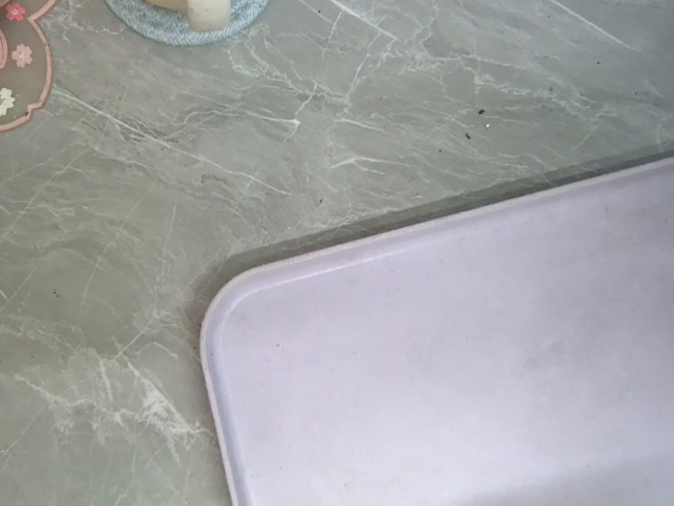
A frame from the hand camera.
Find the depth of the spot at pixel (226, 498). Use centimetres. ~22.9cm
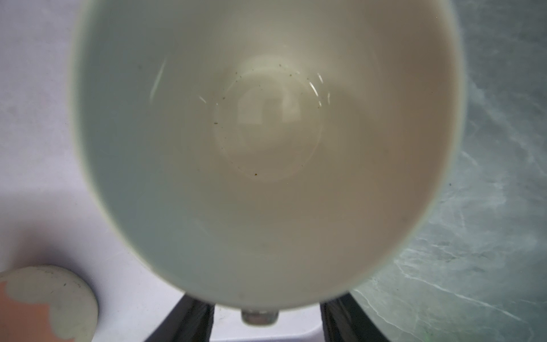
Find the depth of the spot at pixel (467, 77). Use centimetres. ~12.2cm
